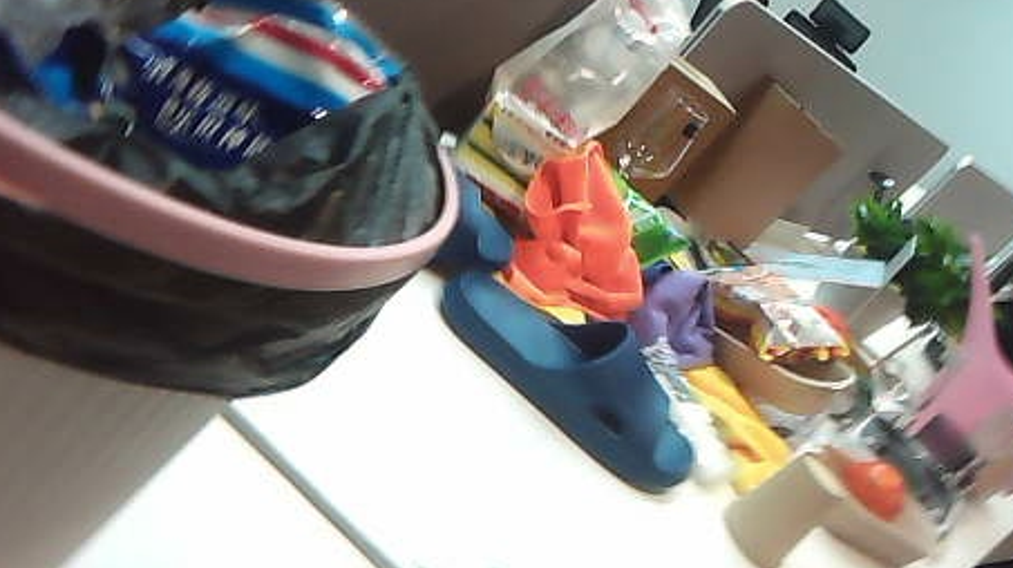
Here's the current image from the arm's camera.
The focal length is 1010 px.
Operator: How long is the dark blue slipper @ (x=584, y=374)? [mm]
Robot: 261
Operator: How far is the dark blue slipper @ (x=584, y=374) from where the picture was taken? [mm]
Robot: 868
